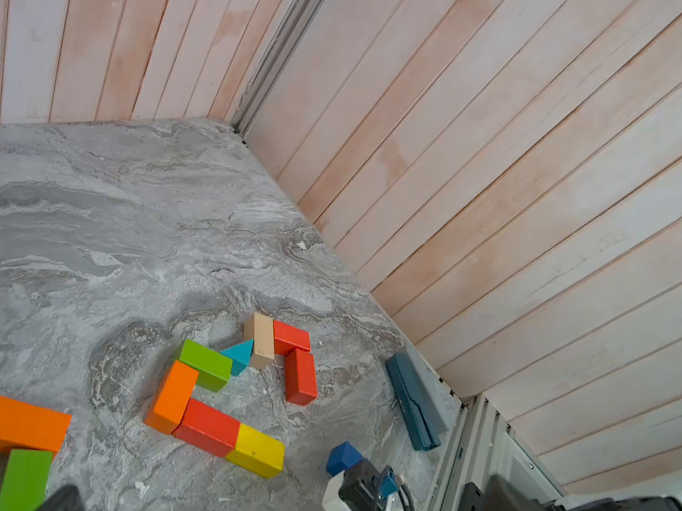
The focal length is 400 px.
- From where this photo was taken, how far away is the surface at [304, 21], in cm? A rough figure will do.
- Approximately 75 cm
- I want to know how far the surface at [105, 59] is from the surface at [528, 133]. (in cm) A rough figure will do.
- Approximately 64 cm
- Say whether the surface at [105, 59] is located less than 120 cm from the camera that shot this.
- Yes
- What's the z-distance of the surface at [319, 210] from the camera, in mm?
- Approximately 872 mm
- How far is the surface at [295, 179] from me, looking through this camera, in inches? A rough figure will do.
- Approximately 34 in
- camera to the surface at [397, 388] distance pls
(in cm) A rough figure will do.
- Approximately 64 cm
